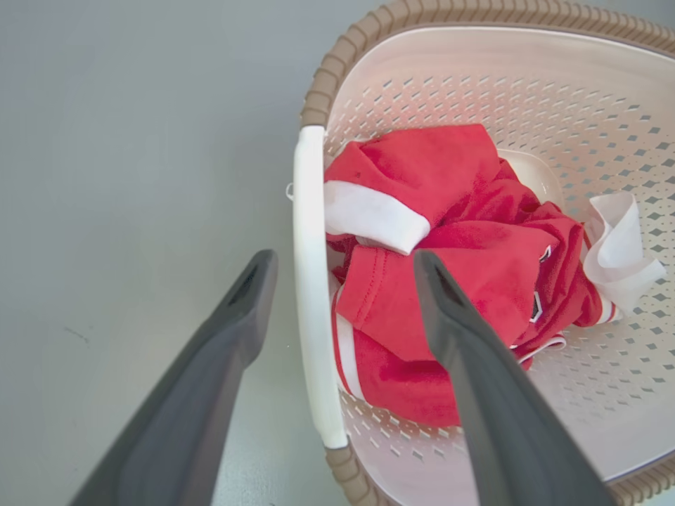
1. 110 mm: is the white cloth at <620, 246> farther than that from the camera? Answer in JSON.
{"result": true}
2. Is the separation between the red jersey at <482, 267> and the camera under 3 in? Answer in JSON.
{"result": false}
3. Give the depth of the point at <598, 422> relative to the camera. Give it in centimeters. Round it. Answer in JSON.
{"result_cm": 20}
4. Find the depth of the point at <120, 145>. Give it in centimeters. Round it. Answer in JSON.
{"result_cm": 21}
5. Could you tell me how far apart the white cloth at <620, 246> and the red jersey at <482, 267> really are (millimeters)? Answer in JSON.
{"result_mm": 157}
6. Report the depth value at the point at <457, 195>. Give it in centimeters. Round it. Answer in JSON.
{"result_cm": 18}
